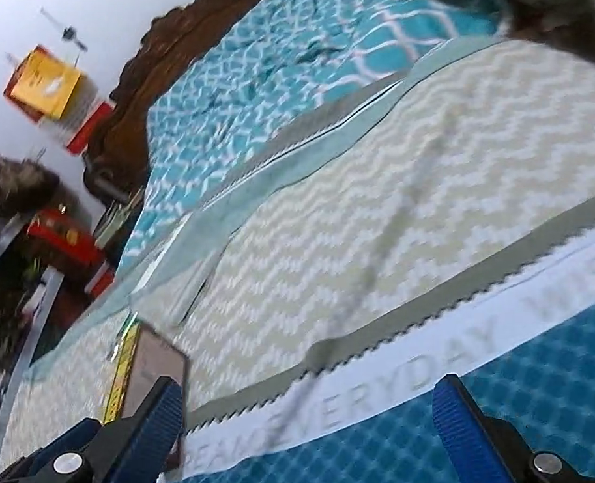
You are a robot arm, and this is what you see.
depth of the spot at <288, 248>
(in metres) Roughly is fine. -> 0.38m.
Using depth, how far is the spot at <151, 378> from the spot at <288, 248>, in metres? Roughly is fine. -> 0.17m.
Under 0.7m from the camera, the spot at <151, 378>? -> Yes.
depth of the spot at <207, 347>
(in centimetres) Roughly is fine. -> 35cm.
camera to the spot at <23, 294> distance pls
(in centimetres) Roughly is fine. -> 167cm.
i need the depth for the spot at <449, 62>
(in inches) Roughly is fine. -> 16in.
